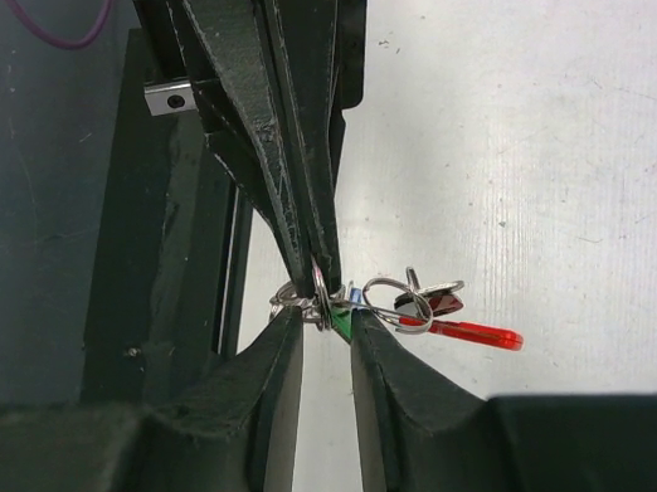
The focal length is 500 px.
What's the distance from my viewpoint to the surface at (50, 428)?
~3.2 cm
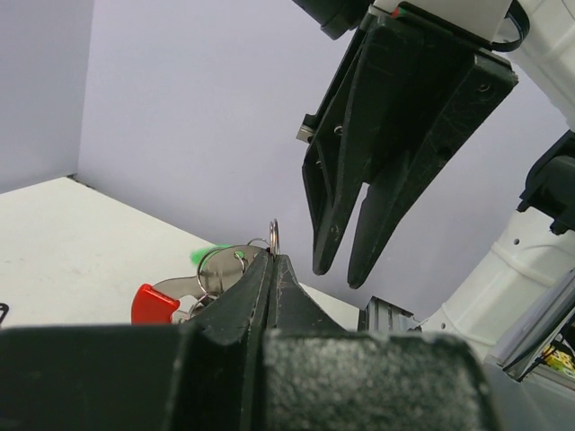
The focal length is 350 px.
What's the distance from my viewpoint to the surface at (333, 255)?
~18.1 cm
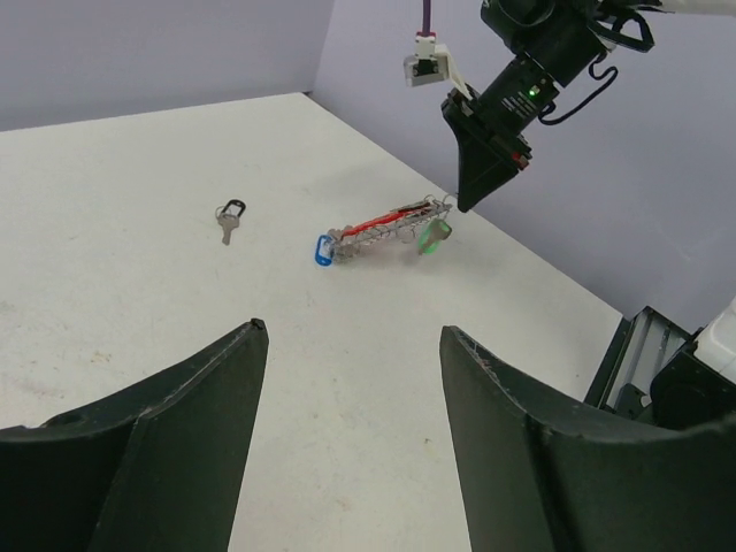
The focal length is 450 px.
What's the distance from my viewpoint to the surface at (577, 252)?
~73.3 cm
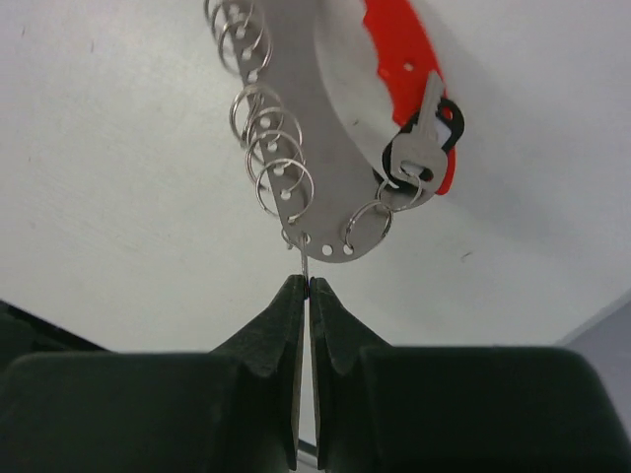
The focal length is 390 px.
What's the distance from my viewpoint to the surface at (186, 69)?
~21.2 cm
